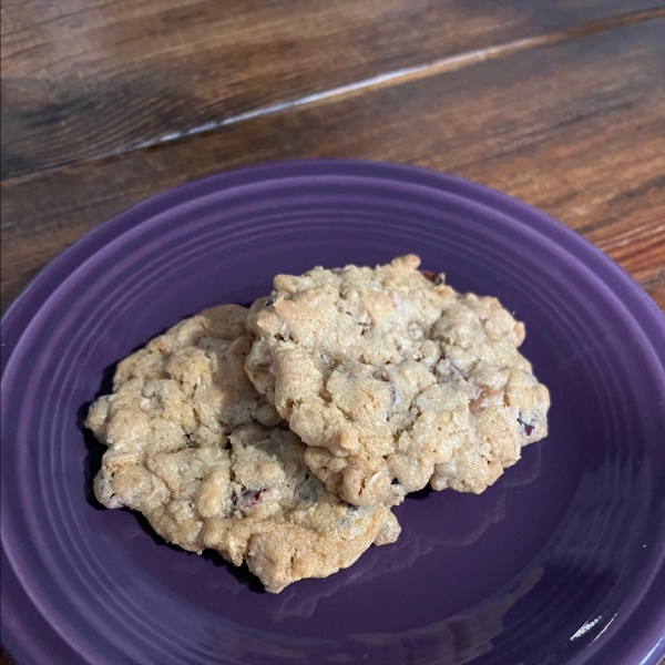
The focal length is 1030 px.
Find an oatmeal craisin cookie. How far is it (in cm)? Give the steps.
Position in the image: (222, 460)
Edge pixels: (122, 362), (335, 571)
Size in the image = √((335 - 122)² + (571 - 362)²) = 298 px
Physical size ≈ 7.3 cm
Distance from the camera = focal length × physical size / size in the image = 1030 × 7.3 / 298 = 25.2 cm
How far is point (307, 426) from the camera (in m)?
0.24
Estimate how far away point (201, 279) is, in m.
0.30
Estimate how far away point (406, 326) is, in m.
0.26
